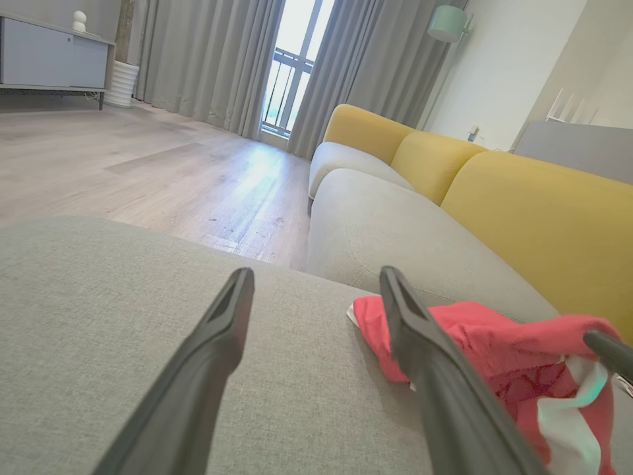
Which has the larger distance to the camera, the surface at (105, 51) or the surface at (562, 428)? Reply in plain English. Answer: The surface at (105, 51) is deeper.
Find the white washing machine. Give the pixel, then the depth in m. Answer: I can't see the white washing machine here.
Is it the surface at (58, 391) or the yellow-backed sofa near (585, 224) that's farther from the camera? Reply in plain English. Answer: The yellow-backed sofa near (585, 224) lies farther out.
